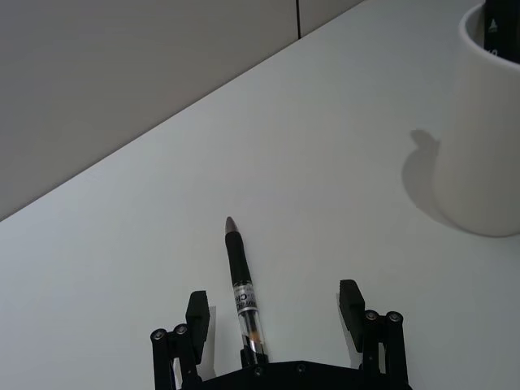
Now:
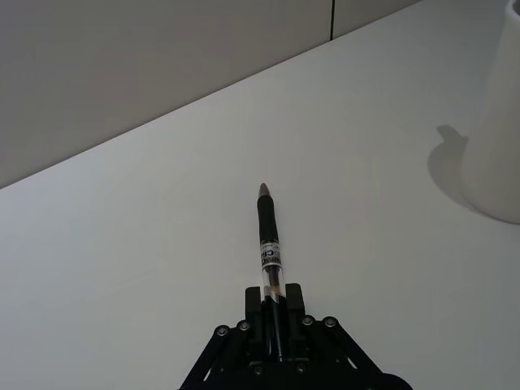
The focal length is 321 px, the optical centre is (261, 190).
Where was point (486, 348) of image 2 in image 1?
[463, 377]
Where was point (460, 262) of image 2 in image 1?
[436, 283]
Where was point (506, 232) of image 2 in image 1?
[481, 246]
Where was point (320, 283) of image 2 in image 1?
[297, 319]
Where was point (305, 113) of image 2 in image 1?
[276, 127]
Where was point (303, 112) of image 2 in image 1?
[274, 126]
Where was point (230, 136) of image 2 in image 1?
[201, 160]
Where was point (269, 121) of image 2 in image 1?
[240, 140]
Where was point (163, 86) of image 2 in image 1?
[128, 114]
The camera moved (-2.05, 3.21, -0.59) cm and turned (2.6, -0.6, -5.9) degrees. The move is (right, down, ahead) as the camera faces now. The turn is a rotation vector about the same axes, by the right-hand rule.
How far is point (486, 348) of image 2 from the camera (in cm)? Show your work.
Same point in image 1: (463, 377)
Lens distortion: small
Corrected for the turn = (463, 377) rotated by (-2.6, 0.6, 5.9) degrees = (452, 419)
Shift in y = 419 - 348 = 71 px
Pixels from centre = 419 - 190 = 229 px
Depth = (focal length · move down - pixels from centre · move ahead) / shift = (321 · 3.21 - 229 · (-0.59)) / 71 = (1030.41 - (-135.11)) / 71 = 1165.52 / 71 = 16.4 cm
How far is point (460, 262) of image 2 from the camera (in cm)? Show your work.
Same point in image 1: (436, 283)
Lens distortion: small
Corrected for the turn = (436, 283) rotated by (-2.6, 0.6, 5.9) degrees = (432, 318)
Shift in y = 318 - 262 = 56 px
Pixels from centre = 318 - 190 = 128 px
Depth = (focal length · move down - pixels from centre · move ahead) / shift = (321 · 3.21 - 128 · (-0.59)) / 56 = (1030.41 - (-75.52)) / 56 = 1105.93 / 56 = 19.7 cm
